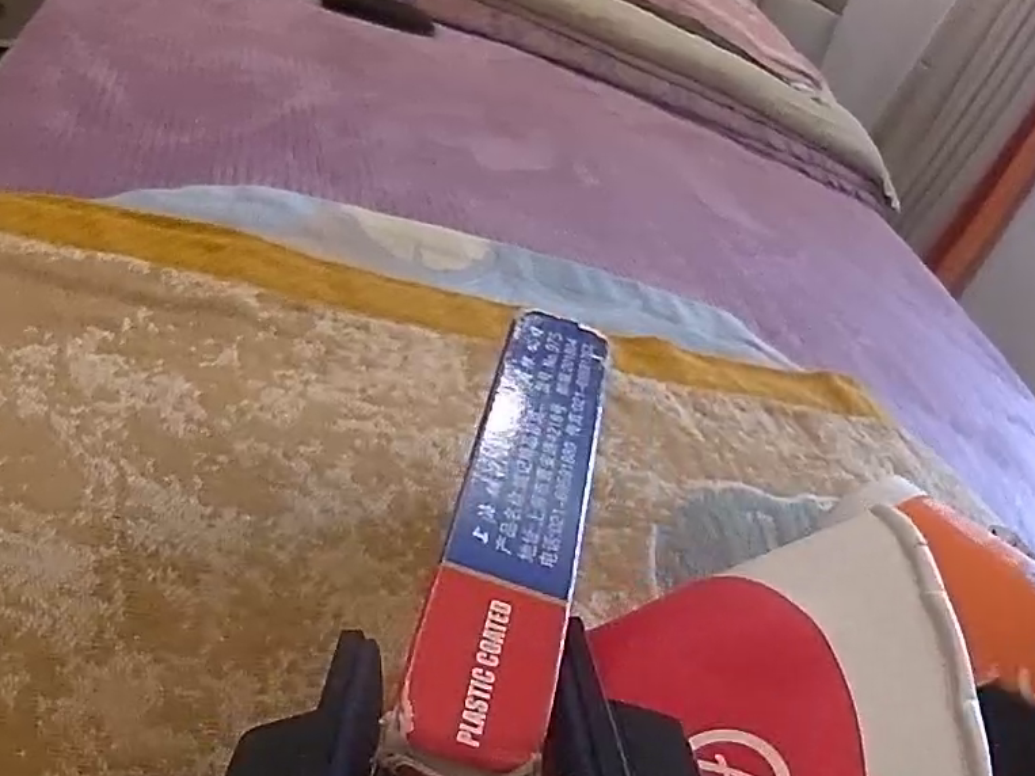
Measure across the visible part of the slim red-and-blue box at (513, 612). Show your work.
True size ≈ 1.8 cm
Edges: (429, 595), (565, 624)
Apparent size = √((565 − 429)² + (624 − 595)²) = 139 px
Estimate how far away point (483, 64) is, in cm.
115.8
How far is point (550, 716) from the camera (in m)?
0.099
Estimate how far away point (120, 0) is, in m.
0.840
